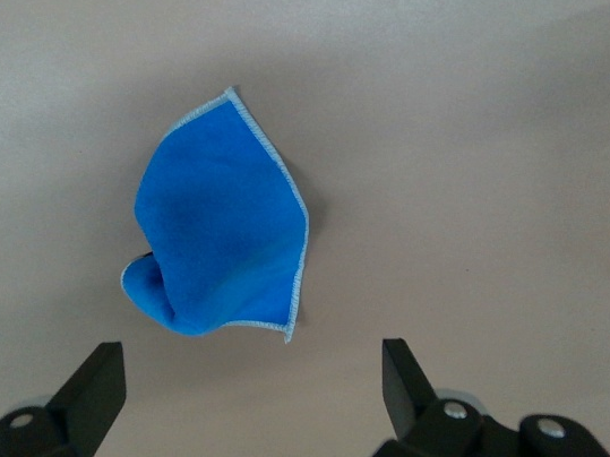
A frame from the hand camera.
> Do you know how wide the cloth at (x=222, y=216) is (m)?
0.131 m.
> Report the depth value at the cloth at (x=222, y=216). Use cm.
31.2 cm.
